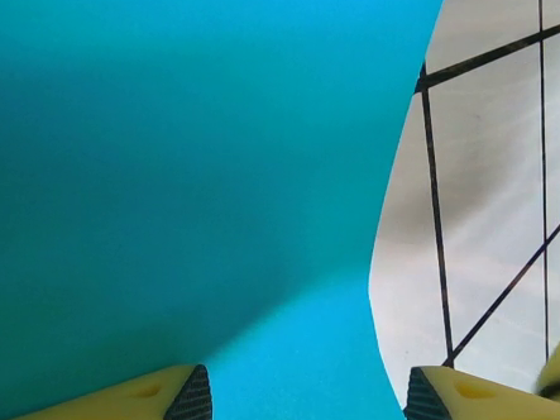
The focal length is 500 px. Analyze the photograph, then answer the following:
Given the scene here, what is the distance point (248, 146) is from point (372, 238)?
5.2 cm

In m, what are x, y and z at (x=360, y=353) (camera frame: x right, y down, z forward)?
(0.023, 0.040, 0.139)

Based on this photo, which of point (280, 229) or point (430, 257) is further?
point (430, 257)

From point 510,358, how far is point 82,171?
0.701 ft

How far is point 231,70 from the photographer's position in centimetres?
9.7

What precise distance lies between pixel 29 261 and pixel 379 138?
9.1 cm

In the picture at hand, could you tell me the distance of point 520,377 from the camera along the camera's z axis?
0.238 metres

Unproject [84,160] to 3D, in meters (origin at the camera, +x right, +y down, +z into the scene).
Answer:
(-0.030, -0.008, 0.079)

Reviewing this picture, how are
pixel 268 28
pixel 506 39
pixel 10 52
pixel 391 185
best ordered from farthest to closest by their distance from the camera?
1. pixel 506 39
2. pixel 391 185
3. pixel 268 28
4. pixel 10 52

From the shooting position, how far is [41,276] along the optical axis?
76 millimetres

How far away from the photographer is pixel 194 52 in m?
0.090

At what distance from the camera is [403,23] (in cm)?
13.6

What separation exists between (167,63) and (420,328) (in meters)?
0.119

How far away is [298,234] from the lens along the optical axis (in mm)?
116

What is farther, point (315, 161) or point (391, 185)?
point (391, 185)

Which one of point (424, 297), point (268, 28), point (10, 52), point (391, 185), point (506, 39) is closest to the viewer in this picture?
point (10, 52)

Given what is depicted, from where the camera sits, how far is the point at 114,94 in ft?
0.265

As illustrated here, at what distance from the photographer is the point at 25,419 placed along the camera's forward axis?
0.231 feet

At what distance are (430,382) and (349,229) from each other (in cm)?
5.5

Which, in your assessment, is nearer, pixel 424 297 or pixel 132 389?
pixel 132 389

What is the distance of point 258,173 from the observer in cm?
10.5

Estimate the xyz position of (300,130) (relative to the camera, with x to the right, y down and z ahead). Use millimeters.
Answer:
(5, -18, 112)
